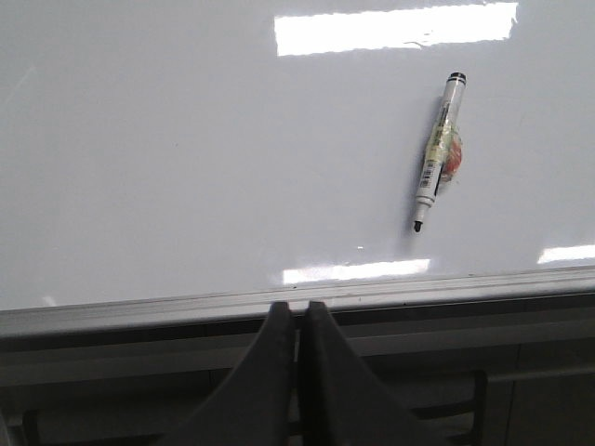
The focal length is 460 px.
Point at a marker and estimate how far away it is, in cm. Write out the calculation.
Position in the image: (442, 130)
Edge pixels: (415, 230), (458, 72)
Apparent size = sqrt((458 - 415)^2 + (230 - 72)^2) = 164 px
Actual size: about 13.3 cm
Depth = focal length * actual size / apparent size = 460 * 13.3 / 164 = 37.3 cm
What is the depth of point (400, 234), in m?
0.36
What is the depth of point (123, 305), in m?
0.33
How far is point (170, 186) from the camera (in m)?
0.35
